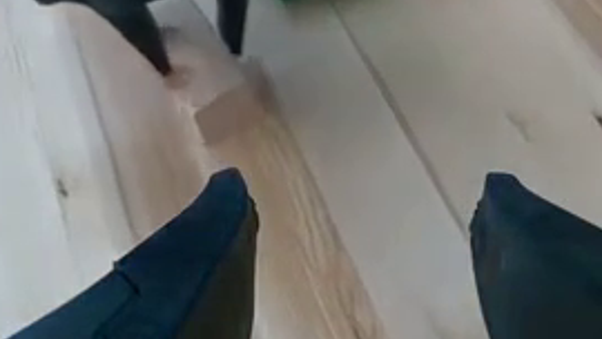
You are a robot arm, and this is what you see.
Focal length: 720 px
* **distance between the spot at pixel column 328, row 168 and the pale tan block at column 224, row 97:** 6.2 centimeters
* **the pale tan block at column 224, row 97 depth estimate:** 33.1 centimeters
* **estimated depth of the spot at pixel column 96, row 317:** 6.5 centimeters
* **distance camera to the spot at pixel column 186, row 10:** 35.7 centimeters
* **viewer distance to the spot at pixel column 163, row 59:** 30.6 centimeters
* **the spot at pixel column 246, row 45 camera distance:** 34.3 centimeters
